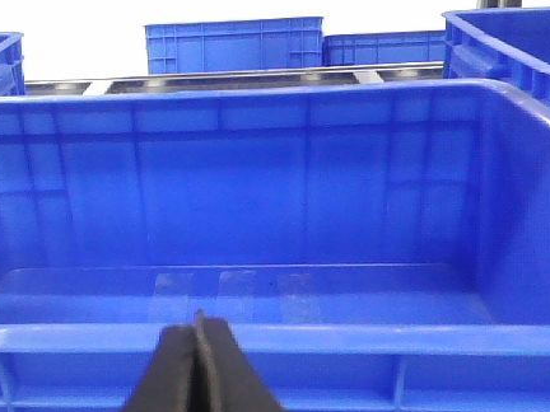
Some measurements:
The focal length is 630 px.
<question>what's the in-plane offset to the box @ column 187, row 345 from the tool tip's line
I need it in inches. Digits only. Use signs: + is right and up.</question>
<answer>-0.1, +0.5</answer>
